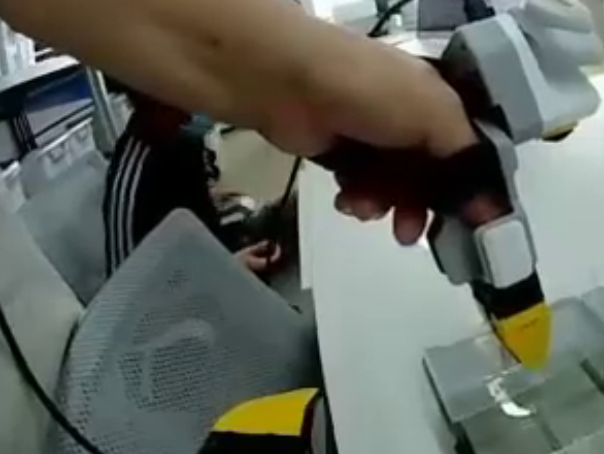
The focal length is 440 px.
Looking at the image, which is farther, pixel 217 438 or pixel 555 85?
pixel 555 85

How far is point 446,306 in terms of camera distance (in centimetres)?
36.3

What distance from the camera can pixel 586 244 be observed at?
1.145ft

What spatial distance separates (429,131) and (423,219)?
54 millimetres

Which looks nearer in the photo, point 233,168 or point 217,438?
point 217,438

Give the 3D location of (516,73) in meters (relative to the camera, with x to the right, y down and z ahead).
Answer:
(0.092, -0.070, 0.166)

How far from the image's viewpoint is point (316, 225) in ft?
1.917

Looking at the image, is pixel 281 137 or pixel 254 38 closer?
pixel 254 38

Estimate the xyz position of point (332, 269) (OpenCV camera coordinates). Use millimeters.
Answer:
(34, 46, 480)

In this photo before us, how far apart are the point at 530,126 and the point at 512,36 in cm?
4.5

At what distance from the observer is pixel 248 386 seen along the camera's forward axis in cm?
33.2

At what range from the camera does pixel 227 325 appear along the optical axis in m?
0.352

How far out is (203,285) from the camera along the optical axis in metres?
0.351

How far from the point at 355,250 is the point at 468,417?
26.2 centimetres

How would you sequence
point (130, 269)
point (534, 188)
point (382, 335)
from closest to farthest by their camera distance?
point (130, 269) → point (382, 335) → point (534, 188)

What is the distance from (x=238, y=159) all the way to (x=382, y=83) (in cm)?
364.7

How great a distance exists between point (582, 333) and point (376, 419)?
16.2 cm

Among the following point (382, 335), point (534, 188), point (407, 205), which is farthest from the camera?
point (534, 188)

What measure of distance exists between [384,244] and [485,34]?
0.332m

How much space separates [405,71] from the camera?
0.174 meters

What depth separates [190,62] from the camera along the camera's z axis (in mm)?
175

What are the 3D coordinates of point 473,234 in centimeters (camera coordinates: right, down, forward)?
(7.4, 0.3, 17.8)

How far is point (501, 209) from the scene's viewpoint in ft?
0.567
